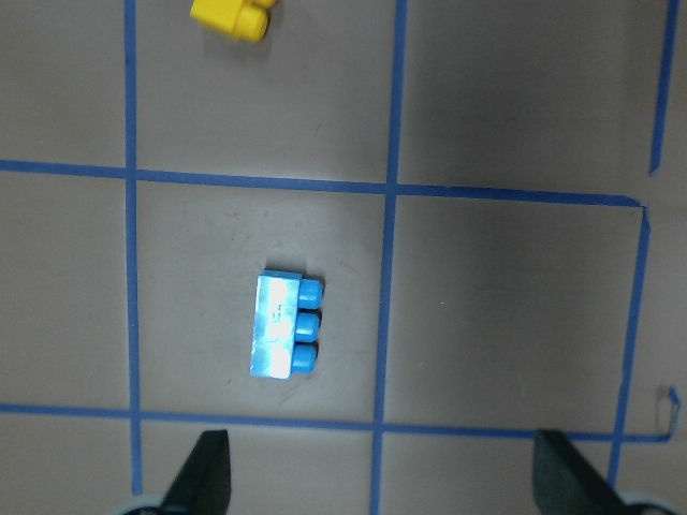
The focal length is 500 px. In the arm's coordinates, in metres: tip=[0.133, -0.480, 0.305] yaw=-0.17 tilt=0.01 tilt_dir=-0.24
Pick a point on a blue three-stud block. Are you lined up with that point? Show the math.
Blue three-stud block: pixel (284, 329)
Spot straight below the gripper: (358, 282)
Offset right in the image ≈ -0.068 m
Offset up in the image ≈ -0.037 m
Image right, in the arm's axes = (cos(yaw), sin(yaw)) = (cos(-0.17), sin(-0.17)) = (0.986, -0.169)
Image up, in the arm's axes = (-sin(yaw), cos(yaw)) = (0.169, 0.986)
Move = offset right × image right + offset up × image up = -0.068 × (0.986, -0.169) + (-0.037) × (0.169, 0.986) = (-0.073, -0.025) m
Target = tip + move = (0.133, -0.480) + (-0.073, -0.025) = (0.060, -0.505) m
Distance to move = √((-0.073)² + (-0.025)²) = 0.077 m
Lined up (within 0.02 m)? 0.077 ≥ 0.02, so no
